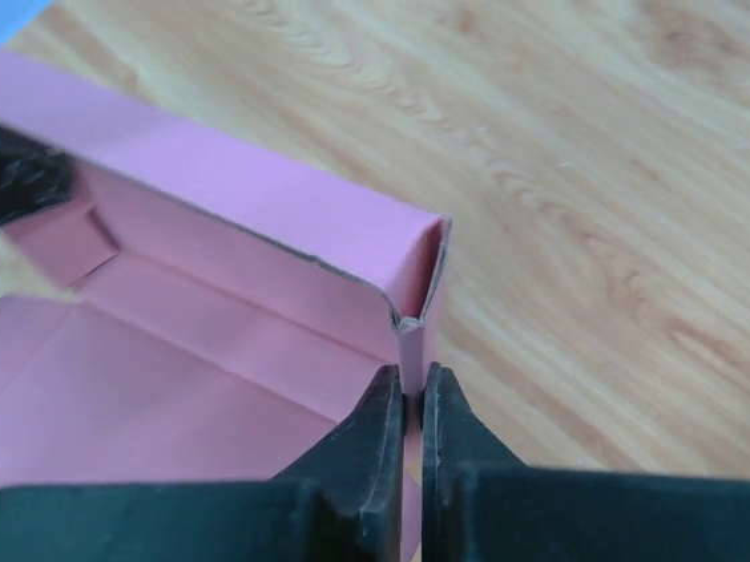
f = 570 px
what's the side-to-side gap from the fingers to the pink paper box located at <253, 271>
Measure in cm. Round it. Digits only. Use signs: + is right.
-4
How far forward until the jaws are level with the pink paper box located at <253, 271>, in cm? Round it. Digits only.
4
